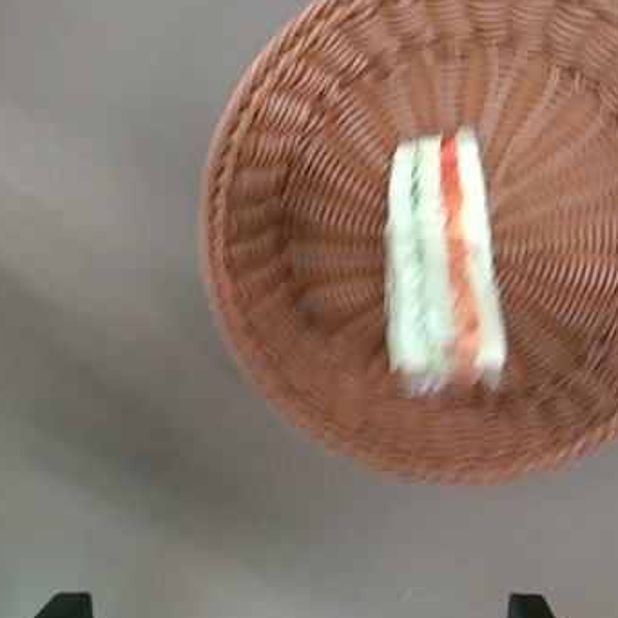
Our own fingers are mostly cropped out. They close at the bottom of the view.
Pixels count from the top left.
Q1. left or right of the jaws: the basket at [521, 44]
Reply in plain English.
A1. Right for the basket at [521, 44].

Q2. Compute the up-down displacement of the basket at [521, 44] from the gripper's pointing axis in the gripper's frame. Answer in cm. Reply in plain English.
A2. Nudge it 19.7 cm up.

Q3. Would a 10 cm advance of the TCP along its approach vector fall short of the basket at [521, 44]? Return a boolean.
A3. true

